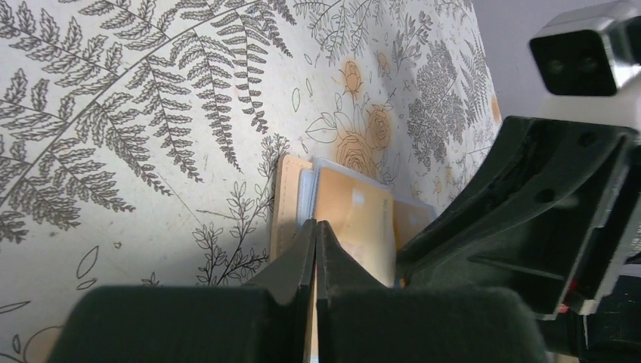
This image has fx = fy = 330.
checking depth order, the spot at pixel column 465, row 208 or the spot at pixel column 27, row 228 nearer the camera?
The spot at pixel column 27, row 228

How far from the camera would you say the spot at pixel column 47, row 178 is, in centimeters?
Roughly 8.7 cm

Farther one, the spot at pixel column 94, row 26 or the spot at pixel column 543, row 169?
The spot at pixel column 543, row 169

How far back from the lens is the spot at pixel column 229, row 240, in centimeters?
Roughly 12.6 cm

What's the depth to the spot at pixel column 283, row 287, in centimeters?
Roughly 7.4 cm

